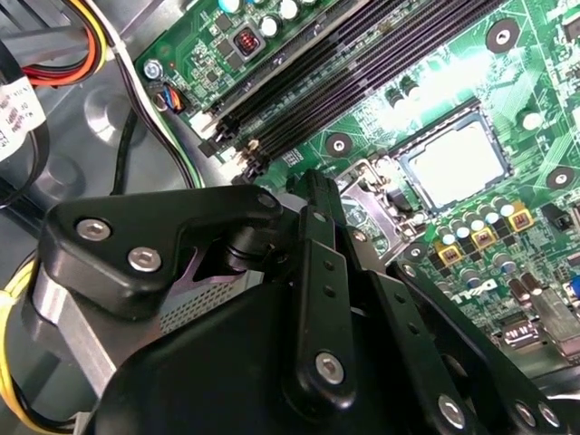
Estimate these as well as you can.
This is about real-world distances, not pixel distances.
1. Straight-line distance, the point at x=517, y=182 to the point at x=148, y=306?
~17.3 cm
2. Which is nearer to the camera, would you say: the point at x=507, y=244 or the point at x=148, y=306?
the point at x=148, y=306
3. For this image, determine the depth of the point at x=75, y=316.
~7.0 cm
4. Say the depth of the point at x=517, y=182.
~17.1 cm
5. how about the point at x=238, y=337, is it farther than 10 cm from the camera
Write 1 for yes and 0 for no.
0
